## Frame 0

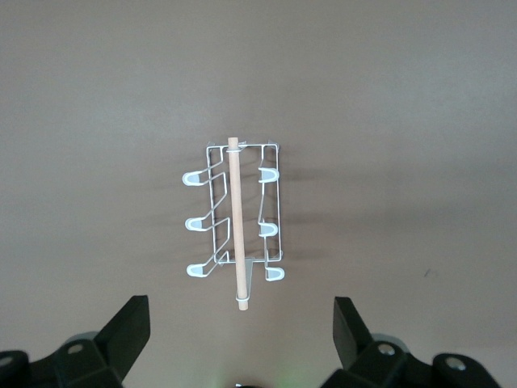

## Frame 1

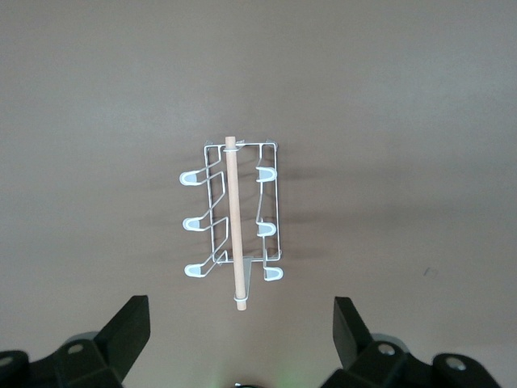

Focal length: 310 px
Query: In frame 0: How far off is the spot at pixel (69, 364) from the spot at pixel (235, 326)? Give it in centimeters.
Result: 60.2cm.
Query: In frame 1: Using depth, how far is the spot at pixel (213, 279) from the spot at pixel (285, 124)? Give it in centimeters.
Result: 33.8cm.
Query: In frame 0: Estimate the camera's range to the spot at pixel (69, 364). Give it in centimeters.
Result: 9.6cm.
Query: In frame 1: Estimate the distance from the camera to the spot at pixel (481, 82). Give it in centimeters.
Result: 55.7cm.
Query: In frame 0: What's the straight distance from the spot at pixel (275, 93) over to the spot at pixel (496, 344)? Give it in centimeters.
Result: 68.8cm.
